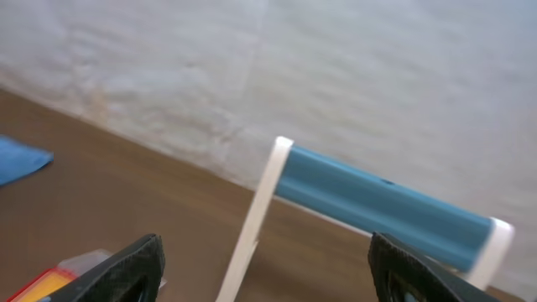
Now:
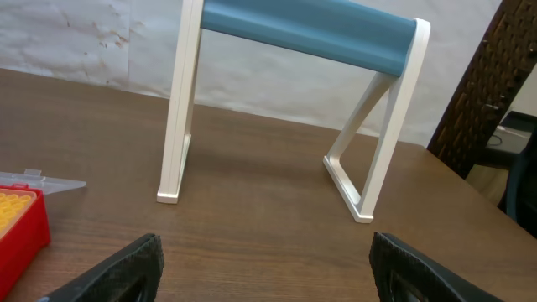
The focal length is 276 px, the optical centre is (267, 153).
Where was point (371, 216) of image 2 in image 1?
out of view
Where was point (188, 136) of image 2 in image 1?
[255, 244]
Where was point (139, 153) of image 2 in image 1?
[211, 253]
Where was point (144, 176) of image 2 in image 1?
[208, 281]
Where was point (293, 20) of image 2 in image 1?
[356, 202]
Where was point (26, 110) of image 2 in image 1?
[146, 191]
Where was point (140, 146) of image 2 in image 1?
[214, 245]
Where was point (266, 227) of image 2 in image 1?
out of view
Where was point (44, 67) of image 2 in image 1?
[168, 148]
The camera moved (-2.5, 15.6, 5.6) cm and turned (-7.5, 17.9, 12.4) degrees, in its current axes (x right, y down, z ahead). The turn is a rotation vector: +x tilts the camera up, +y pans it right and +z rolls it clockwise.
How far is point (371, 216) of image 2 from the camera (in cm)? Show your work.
Same point in image 1: out of view, so can't triangulate
Depth ≈ 41.9 cm
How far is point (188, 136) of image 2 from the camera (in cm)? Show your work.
Same point in image 1: (255, 244)
Lens distortion: small
Corrected for the turn = (255, 244) rotated by (7.5, -17.9, -12.4) degrees = (184, 219)
Disparity in y = 219 − 136 = 83 px
Pixels from centre = 219 − 153 = 66 px
Depth = (focal length × move down − pixels from centre × move ahead) ÷ disparity = (276 × 15.6 − 66 × 5.6) ÷ 83 = (4305.6 − 369.6) ÷ 83 = 3936 ÷ 83 = 47.4 cm
